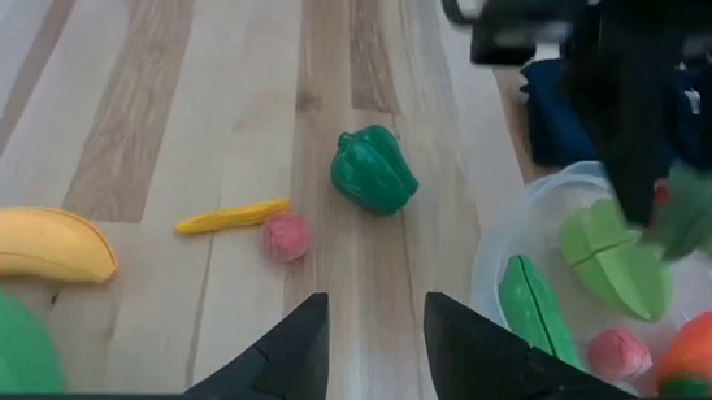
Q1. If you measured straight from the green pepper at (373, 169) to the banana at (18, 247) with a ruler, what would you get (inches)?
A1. 7.4 in

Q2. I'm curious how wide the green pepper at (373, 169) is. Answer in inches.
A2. 1.8 in

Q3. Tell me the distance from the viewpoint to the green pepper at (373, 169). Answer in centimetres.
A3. 25.1 cm

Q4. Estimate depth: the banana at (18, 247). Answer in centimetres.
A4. 20.3 cm

